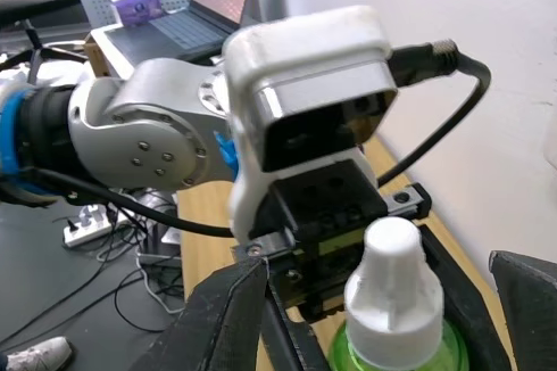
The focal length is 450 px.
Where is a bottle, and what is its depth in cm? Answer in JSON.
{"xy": [397, 357], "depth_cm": 11.9}
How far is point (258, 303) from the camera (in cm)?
9.7
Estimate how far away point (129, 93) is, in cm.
21.3
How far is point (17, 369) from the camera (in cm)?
102.7
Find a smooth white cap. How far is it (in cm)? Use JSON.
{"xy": [395, 297], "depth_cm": 11.1}
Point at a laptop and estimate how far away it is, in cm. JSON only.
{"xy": [192, 33], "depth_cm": 96.4}
